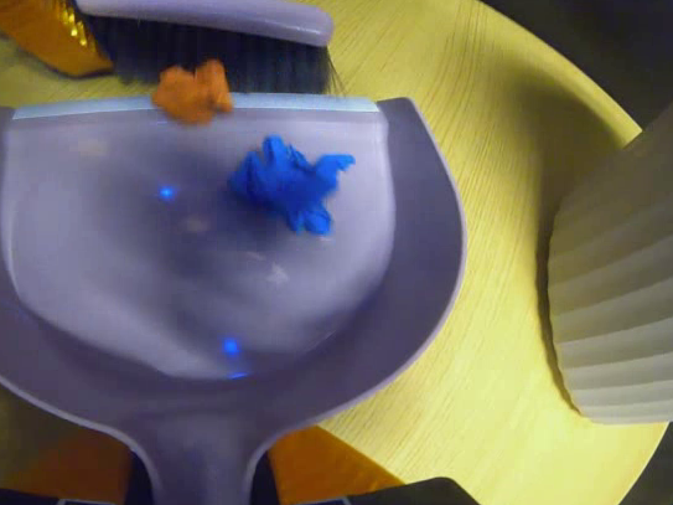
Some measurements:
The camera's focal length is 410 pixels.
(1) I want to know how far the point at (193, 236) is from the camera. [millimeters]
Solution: ~143 mm.
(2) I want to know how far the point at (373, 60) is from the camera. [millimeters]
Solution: ~269 mm.
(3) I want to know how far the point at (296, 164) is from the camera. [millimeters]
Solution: ~158 mm.
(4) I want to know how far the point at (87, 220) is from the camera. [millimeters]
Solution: ~130 mm.
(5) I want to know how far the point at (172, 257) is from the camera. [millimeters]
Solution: ~138 mm.
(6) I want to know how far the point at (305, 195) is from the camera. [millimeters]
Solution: ~155 mm.
